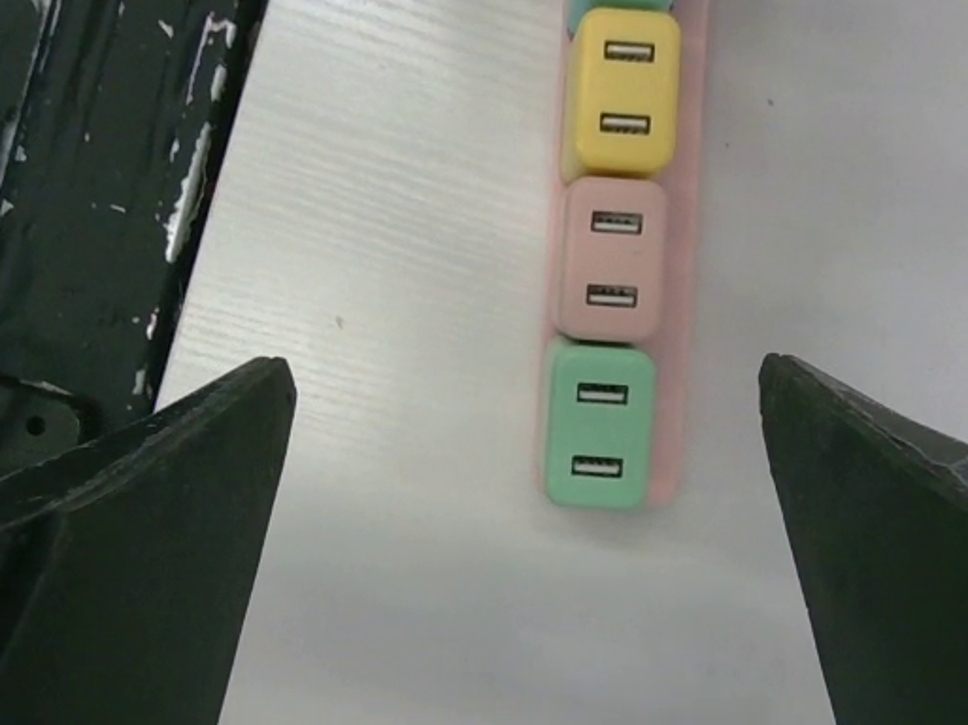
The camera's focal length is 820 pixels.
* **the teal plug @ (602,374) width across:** 25 millimetres
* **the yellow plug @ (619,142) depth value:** 200 millimetres
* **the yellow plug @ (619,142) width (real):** 27 millimetres
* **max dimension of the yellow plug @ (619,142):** 41 millimetres
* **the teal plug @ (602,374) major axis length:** 39 millimetres
